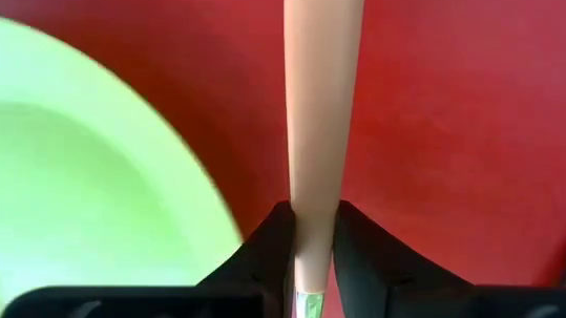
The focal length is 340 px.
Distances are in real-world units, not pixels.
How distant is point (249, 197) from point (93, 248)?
3.98 inches

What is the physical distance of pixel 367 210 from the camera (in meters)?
0.158

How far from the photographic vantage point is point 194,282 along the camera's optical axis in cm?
18.6

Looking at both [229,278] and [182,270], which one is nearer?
[229,278]

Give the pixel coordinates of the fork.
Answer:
[321,104]

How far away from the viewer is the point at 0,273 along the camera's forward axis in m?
0.219

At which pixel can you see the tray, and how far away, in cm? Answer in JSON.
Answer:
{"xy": [451, 125], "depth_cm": 13.6}

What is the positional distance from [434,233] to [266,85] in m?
0.102

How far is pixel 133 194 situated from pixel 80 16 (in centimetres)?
8.6

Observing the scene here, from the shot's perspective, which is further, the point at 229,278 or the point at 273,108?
the point at 273,108

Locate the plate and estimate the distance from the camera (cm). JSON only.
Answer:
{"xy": [62, 177], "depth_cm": 17.9}

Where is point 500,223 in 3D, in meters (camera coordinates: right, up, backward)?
(0.096, -0.028, -0.148)

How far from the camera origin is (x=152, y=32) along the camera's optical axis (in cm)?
14.6

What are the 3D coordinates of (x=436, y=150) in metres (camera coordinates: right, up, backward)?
(0.064, 0.003, -0.141)

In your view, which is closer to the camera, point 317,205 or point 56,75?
point 317,205

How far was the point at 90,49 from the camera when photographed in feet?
0.510

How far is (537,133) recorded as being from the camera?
0.131 metres

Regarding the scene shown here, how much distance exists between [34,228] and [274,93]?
0.548 ft

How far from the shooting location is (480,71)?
0.126m

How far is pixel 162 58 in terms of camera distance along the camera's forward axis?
150 mm
